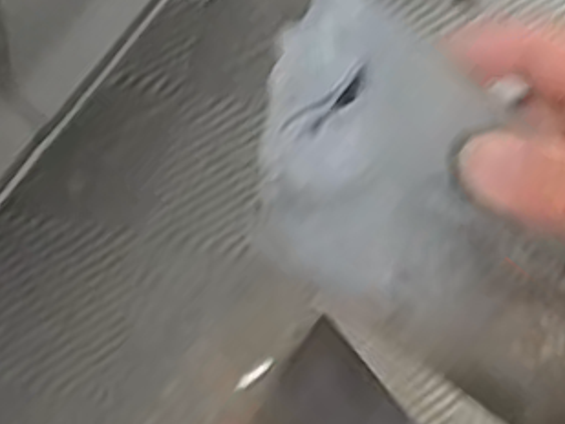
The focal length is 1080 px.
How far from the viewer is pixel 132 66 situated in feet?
4.414

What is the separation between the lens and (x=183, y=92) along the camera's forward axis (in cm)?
136.8

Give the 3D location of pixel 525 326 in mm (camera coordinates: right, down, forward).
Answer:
(66, 31, 298)

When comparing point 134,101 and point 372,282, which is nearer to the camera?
point 372,282

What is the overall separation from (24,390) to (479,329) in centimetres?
105.5

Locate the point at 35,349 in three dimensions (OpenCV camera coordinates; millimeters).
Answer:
(-294, 164, 1280)

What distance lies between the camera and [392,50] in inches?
11.05

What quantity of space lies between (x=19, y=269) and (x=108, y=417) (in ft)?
0.675

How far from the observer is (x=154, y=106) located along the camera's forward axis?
135.0cm

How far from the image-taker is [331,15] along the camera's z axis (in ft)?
0.887

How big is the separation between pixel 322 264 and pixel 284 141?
0.118ft

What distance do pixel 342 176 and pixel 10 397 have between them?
3.549ft

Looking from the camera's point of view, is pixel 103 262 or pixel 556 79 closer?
pixel 556 79

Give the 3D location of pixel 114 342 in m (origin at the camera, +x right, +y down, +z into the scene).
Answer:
(-0.202, 0.156, 1.293)

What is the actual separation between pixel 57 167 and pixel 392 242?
1044 millimetres

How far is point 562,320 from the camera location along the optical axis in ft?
0.991

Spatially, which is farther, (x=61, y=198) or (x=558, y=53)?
(x=61, y=198)

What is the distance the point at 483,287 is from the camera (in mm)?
293

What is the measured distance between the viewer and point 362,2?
0.277 m

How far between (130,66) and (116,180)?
14.8cm

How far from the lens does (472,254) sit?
291 millimetres
